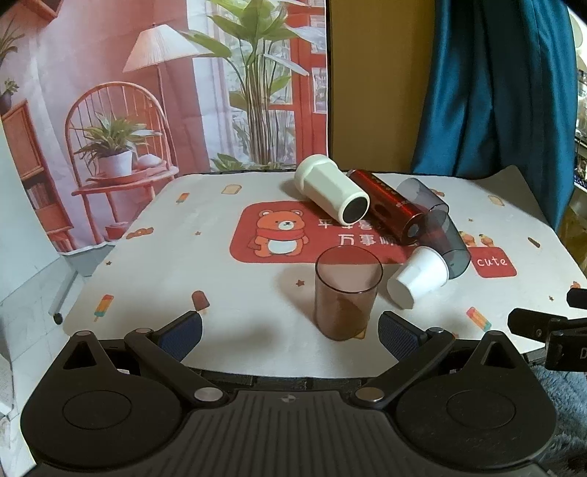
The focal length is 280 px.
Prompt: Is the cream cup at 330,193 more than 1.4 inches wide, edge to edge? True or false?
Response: true

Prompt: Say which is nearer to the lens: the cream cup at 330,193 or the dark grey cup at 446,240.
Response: the dark grey cup

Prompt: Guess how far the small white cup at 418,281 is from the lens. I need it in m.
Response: 0.304 metres

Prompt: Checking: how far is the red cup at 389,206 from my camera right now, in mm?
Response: 432 millimetres

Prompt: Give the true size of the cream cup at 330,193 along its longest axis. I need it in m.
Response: 0.153 metres

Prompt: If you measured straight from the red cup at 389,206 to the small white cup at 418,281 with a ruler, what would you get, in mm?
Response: 169 millimetres

